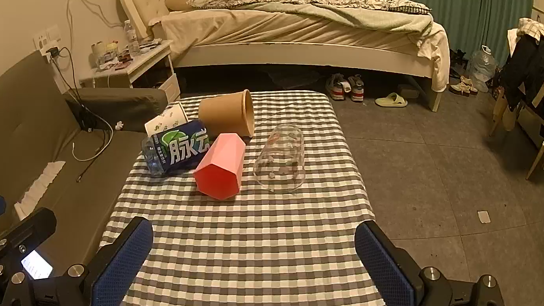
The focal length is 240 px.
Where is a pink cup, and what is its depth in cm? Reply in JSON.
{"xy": [219, 172], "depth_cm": 31.7}
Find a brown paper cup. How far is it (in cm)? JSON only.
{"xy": [223, 114], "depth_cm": 40.5}
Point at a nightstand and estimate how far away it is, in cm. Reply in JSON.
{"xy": [153, 74], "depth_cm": 133.1}
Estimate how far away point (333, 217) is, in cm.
30.9
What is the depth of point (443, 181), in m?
0.918
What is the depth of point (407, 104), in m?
1.423
